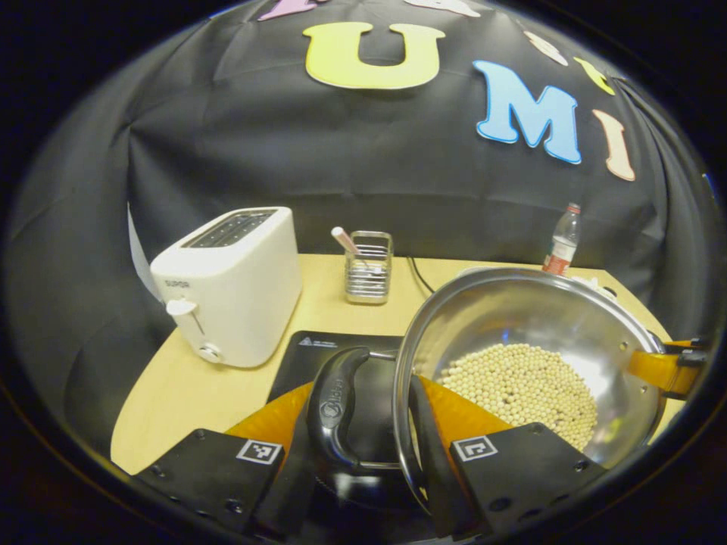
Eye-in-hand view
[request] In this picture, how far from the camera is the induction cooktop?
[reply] Approx. 239 mm
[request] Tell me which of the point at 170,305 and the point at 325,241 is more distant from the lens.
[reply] The point at 325,241
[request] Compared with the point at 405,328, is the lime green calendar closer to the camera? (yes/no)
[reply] I can't answer that: there isn't a lime green calendar in the photo.
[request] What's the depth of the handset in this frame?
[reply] No handset in view, so I can't say.
